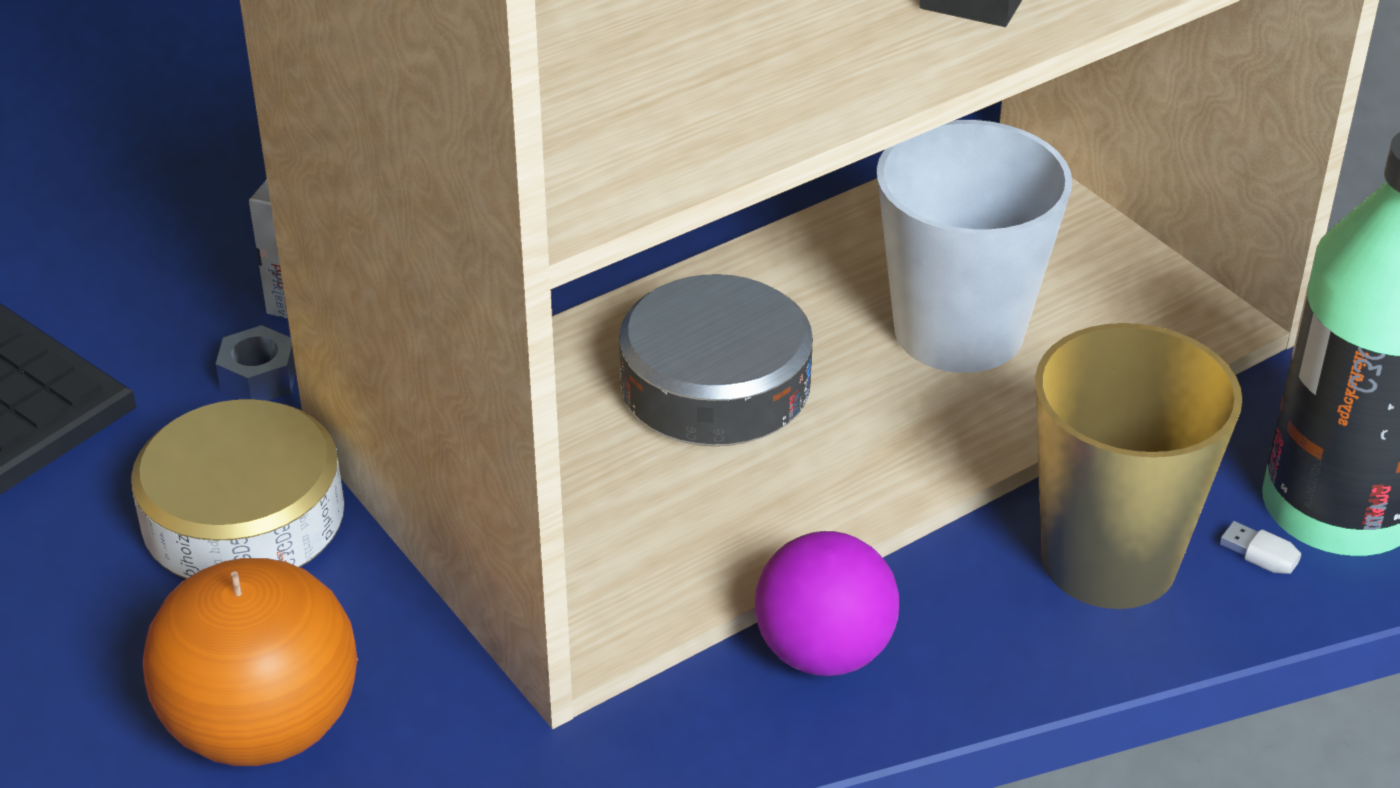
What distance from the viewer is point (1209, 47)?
1.02 m

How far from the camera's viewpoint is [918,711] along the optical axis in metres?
0.89

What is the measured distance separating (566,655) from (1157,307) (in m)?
0.36

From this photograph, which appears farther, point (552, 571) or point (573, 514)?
point (573, 514)

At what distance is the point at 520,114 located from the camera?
2.289 ft

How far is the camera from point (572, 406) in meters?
1.01

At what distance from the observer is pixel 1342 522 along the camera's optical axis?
945 millimetres

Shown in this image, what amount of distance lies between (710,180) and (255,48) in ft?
0.67

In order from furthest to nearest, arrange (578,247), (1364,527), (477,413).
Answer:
1. (1364,527)
2. (477,413)
3. (578,247)

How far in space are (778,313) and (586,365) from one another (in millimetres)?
93

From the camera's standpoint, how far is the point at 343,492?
984 millimetres

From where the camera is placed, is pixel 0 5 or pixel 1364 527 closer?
pixel 1364 527

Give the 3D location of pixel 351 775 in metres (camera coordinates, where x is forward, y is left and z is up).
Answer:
(0.867, 0.133, -0.145)

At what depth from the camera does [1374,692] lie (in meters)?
1.86

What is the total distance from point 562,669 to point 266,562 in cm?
11.9

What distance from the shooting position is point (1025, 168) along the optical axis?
3.359 feet

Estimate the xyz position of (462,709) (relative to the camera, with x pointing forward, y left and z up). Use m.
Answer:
(0.892, 0.093, -0.123)
